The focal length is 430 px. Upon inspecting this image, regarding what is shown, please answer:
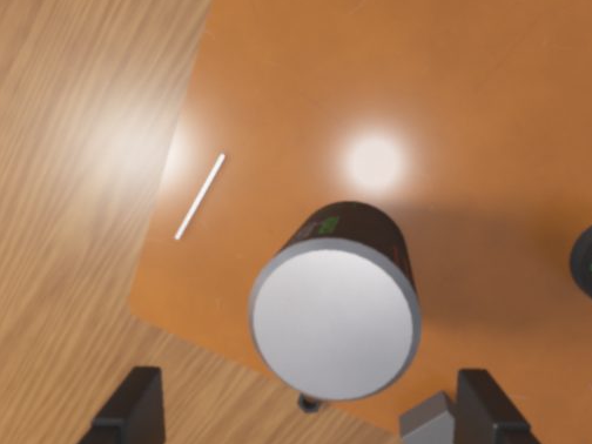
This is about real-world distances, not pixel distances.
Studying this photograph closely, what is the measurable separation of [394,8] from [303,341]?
0.639 feet

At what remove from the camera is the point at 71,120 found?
1.000 ft

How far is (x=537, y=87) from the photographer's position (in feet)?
0.795

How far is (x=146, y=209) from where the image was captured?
0.307 meters

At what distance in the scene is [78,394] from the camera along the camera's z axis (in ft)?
1.157

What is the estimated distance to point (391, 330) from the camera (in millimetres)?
173

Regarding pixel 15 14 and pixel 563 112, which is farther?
pixel 15 14

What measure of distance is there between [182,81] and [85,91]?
0.073m

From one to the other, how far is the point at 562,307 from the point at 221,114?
247mm

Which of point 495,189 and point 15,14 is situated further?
point 15,14

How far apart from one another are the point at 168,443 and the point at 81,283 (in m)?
0.145

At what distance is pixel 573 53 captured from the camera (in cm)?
23.6

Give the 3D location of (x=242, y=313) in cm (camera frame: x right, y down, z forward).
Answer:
(-3.8, 6.5, 30.7)

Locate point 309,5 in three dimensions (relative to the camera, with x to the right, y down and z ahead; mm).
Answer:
(8, -130, 257)

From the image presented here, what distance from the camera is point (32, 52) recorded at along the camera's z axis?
0.985ft

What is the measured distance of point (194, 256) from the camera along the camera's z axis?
306mm
